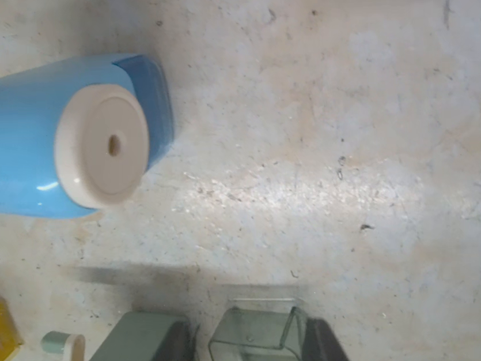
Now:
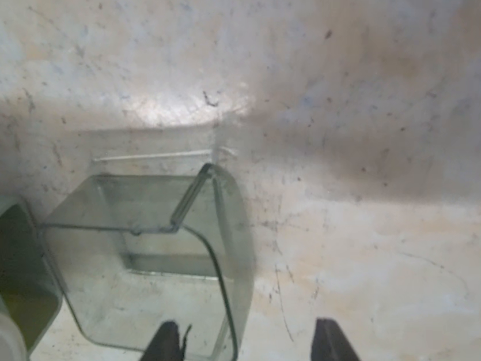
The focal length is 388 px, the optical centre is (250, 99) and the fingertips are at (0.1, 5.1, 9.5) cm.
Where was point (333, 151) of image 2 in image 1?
[360, 303]
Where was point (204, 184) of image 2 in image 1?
[292, 319]
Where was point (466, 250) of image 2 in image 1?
out of view
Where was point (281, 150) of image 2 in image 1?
[333, 301]
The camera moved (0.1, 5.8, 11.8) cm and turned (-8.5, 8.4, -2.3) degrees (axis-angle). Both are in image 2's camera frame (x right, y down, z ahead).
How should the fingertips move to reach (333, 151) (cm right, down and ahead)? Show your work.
Same point in image 1: (360, 303)
Lens distortion: small, but non-square pixels can throw off triangulation
Depth by eye ≈ 11.0 cm
Right of the camera = (x - centre x) × depth / focal length = (333 - 250) × 11.0 / 388 = 2.4 cm
Down from the camera = (y - centre y) × depth / focal length = (151 - 99) × 11.0 / 388 = 1.5 cm
Offset = (right, down, depth) - fingertips = (2.4, 1.5, 11.0) - (0.1, 5.1, 9.5) = (2.3, -3.6, 1.5) cm
Between the fingers? no
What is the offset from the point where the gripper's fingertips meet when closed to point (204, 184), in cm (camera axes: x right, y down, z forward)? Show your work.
Same point in image 1: (292, 319)
Lens distortion: small, but non-square pixels can throw off triangulation
Depth by eye ≈ 11.3 cm
Right of the camera ≈ -1.3 cm
Down from the camera ≈ 2.3 cm
Offset = (right, down, depth) - fingertips = (-1.3, 2.3, 11.3) - (0.1, 5.1, 9.5) = (-1.4, -2.8, 1.8) cm
Between the fingers? no
